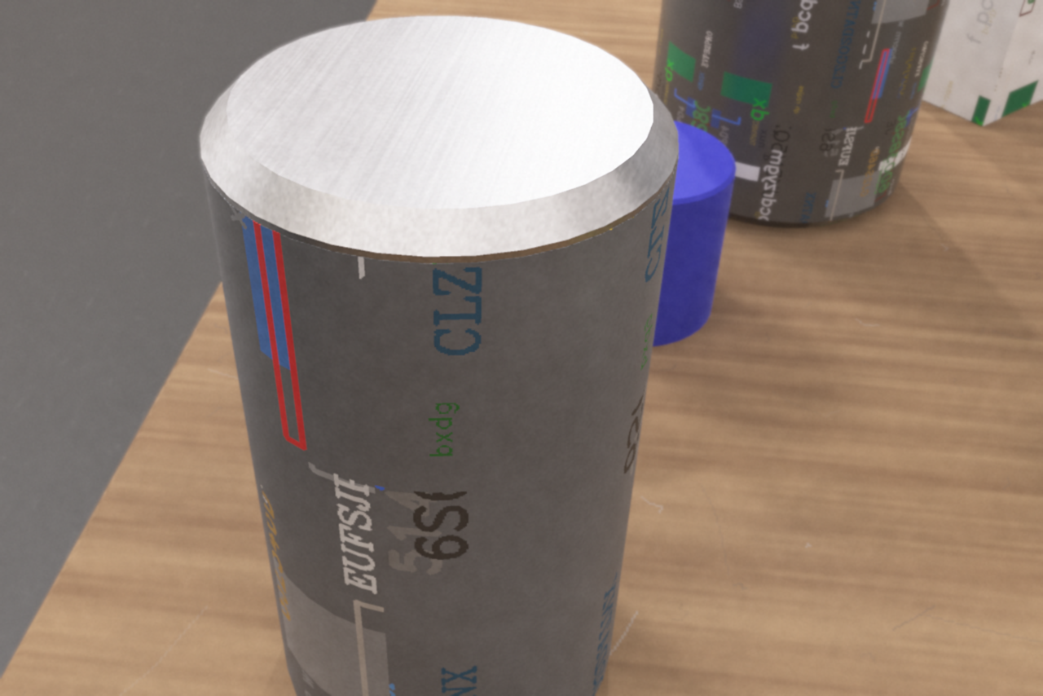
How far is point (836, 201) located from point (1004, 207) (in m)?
0.070

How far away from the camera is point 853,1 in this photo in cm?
30.3

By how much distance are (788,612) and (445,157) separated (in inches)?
5.65

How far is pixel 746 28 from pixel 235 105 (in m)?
0.207

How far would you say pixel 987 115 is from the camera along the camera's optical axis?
1.360 ft

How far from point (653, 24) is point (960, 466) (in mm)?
281

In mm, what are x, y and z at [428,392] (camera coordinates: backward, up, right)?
(-140, -6, -12)

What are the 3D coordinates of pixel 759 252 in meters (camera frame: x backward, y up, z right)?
(-0.344, 0.030, 0.075)

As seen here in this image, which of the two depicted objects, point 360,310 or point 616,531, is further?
point 616,531

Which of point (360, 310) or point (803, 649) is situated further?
point (803, 649)

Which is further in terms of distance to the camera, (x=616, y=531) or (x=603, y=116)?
(x=616, y=531)

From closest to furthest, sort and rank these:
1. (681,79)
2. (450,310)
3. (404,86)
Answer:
1. (450,310)
2. (404,86)
3. (681,79)

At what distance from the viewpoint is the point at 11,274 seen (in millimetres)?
1490

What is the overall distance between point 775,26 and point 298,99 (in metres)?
0.201

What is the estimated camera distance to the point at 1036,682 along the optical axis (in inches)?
8.78

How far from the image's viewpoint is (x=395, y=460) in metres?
0.148

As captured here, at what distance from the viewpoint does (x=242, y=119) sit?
14.3 cm

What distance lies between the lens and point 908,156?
1.304 feet

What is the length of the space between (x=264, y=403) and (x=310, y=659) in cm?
5.8

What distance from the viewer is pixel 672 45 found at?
34.1 cm

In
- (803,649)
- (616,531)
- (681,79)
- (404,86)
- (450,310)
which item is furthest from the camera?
(681,79)

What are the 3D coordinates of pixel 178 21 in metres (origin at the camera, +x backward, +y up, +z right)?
(-2.179, 0.653, -0.685)

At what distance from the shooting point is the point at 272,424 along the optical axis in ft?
0.514
